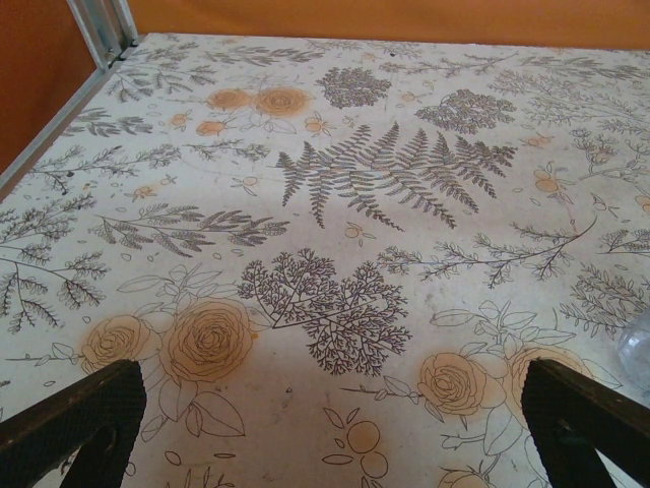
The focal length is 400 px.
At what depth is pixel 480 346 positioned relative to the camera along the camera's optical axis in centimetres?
17.3

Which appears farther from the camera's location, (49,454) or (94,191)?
(94,191)

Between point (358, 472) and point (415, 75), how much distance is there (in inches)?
11.53

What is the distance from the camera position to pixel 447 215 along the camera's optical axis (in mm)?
223

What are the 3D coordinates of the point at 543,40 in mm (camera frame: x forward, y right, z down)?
(396, 221, -205)

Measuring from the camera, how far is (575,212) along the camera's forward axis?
22.3cm

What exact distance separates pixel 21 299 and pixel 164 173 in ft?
0.337

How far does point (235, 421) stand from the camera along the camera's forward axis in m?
0.153

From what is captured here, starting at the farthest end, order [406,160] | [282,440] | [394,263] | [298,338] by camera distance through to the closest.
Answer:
[406,160] > [394,263] > [298,338] > [282,440]

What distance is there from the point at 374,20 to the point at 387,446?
39.2 cm

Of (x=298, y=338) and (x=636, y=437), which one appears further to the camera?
(x=298, y=338)

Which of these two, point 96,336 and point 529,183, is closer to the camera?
point 96,336

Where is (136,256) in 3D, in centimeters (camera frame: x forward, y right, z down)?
(20.6, -9.9, 0.7)

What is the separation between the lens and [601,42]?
39.3 cm

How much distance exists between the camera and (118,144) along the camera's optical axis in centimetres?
26.8

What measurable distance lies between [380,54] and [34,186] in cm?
28.4

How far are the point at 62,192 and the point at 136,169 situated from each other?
0.045 meters

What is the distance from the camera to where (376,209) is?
0.226 metres

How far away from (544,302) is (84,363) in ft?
0.687

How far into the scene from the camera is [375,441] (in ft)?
0.487

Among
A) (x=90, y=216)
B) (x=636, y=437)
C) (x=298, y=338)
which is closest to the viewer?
(x=636, y=437)

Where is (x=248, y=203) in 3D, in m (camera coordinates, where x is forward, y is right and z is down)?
(0.230, -0.045, -0.023)

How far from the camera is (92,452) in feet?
0.274
